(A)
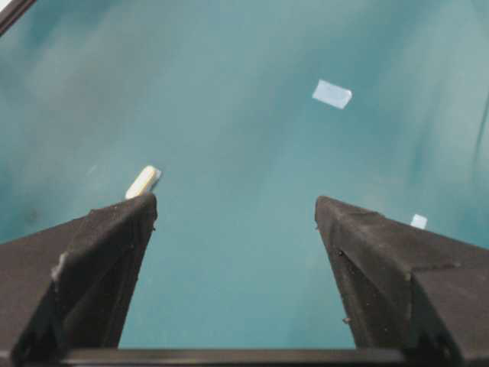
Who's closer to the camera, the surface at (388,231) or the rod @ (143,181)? the surface at (388,231)
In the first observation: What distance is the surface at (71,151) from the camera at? 31.2 cm
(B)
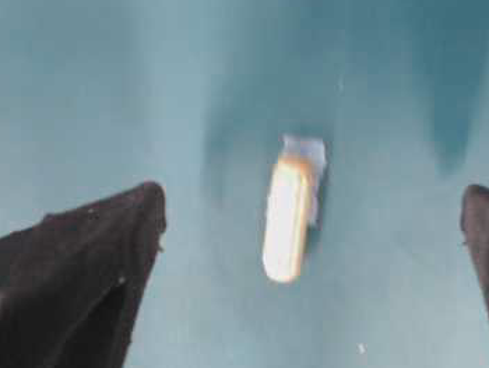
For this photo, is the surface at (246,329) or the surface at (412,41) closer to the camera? the surface at (412,41)
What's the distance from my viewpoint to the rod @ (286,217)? 19.1 cm
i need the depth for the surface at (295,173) 18.7 cm
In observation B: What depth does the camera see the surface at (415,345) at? 20.6 cm
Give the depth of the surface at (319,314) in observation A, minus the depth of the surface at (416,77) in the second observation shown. 12.8 cm
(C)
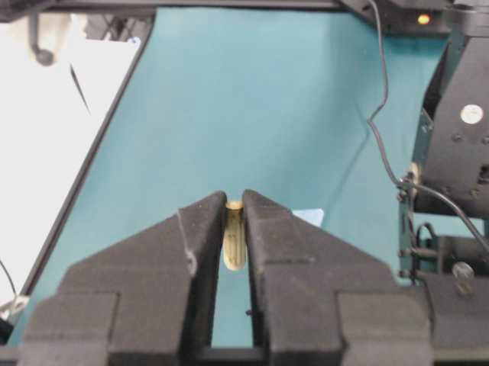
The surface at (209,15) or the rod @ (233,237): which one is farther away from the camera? the surface at (209,15)
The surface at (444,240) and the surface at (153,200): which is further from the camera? the surface at (153,200)
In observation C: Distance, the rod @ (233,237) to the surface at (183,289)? 6.9 cm
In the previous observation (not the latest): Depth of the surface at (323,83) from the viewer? 18.6 cm
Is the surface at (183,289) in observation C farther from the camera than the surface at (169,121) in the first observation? no
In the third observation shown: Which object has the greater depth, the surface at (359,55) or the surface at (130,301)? the surface at (359,55)
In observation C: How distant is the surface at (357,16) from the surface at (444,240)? 37.5 cm
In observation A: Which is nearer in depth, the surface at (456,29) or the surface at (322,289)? the surface at (322,289)
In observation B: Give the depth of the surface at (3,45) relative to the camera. 19.0 cm
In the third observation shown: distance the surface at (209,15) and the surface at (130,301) 57.4 cm
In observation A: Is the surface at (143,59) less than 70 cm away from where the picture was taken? yes
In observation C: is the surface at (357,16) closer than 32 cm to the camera no
